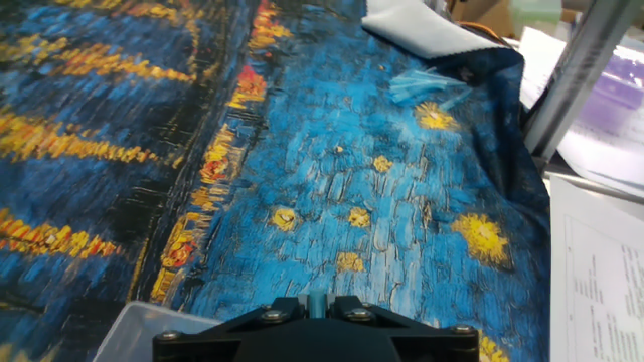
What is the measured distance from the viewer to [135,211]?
0.41 metres

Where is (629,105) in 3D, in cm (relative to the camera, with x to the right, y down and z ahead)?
(35.9, -8.5, 53.8)

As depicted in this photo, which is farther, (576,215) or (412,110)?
(412,110)

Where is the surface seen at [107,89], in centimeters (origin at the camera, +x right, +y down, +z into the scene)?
(-24.6, -9.8, 51.6)

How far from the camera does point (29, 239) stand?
376 millimetres

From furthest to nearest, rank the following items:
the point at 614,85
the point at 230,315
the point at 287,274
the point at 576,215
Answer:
the point at 614,85 > the point at 576,215 > the point at 287,274 > the point at 230,315

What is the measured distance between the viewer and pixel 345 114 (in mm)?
534

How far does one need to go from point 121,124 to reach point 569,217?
0.45m

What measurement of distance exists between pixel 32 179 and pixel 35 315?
141 mm

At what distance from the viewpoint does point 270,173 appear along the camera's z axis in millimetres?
455

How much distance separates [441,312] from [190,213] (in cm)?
23.3

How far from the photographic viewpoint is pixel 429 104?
56.4 centimetres

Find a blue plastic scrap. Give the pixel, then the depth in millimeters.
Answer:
(423, 85), 590 millimeters

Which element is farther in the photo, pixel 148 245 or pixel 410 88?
pixel 410 88

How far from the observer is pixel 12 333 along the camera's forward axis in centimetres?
32.3

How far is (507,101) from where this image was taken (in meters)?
0.53

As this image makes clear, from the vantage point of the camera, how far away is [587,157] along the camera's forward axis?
0.53 meters

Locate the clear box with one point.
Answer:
(151, 327)

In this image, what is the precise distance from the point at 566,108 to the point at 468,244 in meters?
0.15
